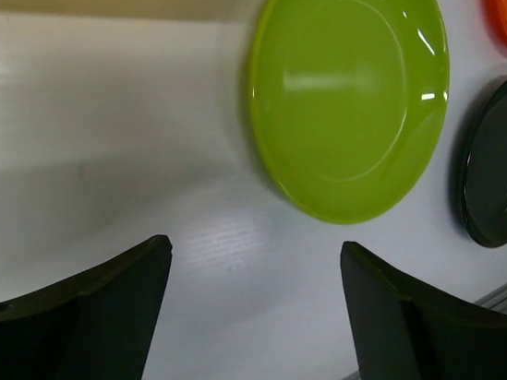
Does the hand's line of travel pass the green plate @ (348, 91) at a distance of 4.1 centimeters or less?
Answer:
No
What's the approach distance from the fingertips to the black plate @ (506, 161)? Tell me briefly.
Answer:
15.5 centimeters ahead.
Determine the left-right offset of the black plate @ (506, 161) from the fingertips. Tell me briefly.
Answer:
21.8 centimeters right.
Find the depth of the green plate @ (348, 91). Answer in a sentence.
Answer:
It's roughly 20.8 centimeters from the lens.
